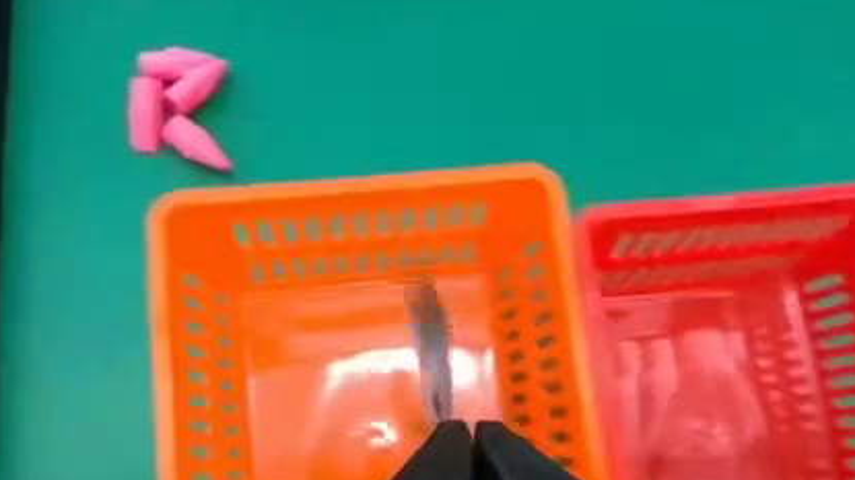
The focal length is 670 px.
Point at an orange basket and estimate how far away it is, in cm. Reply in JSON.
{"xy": [287, 262], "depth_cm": 21.7}
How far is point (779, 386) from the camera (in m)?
0.242
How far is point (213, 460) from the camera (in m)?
0.193
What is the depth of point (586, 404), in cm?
17.9
